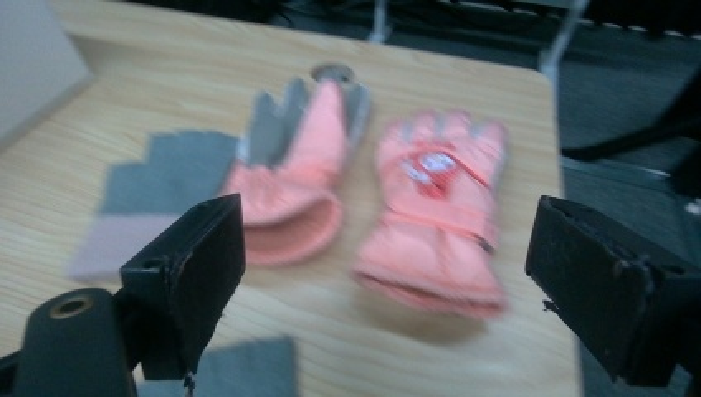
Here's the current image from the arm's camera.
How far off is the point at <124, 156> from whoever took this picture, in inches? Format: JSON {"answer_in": 13.2}
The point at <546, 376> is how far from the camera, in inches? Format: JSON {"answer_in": 8.7}
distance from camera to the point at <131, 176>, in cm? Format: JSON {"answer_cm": 31.7}
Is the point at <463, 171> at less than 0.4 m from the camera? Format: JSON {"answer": true}
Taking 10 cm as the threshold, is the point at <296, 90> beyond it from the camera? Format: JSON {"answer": true}
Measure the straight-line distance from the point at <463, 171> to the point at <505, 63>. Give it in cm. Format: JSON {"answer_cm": 153.4}
